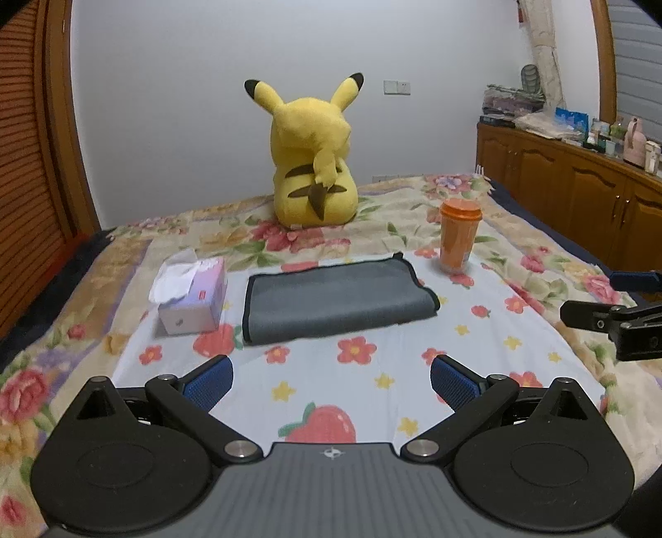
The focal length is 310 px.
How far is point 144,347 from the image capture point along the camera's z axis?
421mm

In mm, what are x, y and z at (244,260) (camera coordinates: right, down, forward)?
(-208, -61, 697)

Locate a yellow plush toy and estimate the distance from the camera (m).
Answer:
(313, 157), 0.736 m

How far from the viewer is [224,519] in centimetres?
3.8

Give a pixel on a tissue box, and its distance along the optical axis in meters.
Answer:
(190,296), 0.435 meters

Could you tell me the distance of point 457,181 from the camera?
108.7 cm

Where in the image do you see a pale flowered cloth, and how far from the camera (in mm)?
[364, 381], 367 mm

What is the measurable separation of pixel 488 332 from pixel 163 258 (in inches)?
29.77

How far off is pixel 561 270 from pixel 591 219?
0.813m

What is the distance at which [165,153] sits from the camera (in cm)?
146.0

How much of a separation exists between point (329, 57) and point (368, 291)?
154.9cm

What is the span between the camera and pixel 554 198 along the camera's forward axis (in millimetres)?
1241

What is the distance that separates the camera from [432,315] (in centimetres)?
46.6

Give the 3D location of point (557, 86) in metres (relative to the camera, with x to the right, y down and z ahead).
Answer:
(1.323, -1.189, 1.163)

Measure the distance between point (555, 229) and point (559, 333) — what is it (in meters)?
1.254

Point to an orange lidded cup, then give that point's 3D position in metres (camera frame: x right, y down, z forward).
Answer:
(457, 236), at (0.225, -0.091, 0.525)

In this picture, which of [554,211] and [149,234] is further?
[554,211]

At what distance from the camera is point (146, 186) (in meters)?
1.532

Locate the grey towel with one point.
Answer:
(337,300)

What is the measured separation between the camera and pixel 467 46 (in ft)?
4.551

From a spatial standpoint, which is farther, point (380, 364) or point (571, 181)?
point (571, 181)

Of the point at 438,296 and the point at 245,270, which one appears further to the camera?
the point at 245,270
